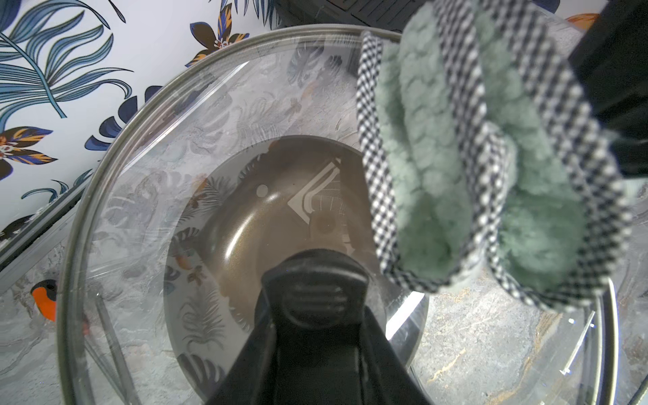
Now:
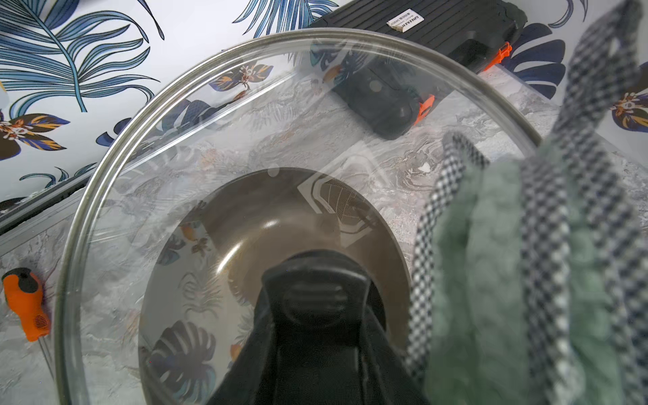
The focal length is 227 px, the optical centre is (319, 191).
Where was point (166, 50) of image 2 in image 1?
[131, 34]
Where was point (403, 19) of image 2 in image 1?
out of view
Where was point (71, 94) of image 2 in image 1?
[45, 101]
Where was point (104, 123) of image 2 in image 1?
[88, 125]
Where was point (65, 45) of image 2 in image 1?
[22, 46]
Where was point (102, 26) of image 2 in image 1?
[54, 17]
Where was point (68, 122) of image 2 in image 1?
[50, 131]
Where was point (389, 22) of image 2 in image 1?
out of view
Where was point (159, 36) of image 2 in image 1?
[119, 19]
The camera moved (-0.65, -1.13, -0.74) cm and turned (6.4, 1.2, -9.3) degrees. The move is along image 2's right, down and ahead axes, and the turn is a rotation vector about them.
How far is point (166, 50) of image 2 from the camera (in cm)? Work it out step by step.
In image 1: (131, 34)
Lens distortion: small, but non-square pixels can throw off triangulation
Estimated depth ≈ 35.8 cm
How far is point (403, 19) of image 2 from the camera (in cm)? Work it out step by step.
In image 1: out of view, so can't triangulate
Estimated depth ≈ 43.8 cm
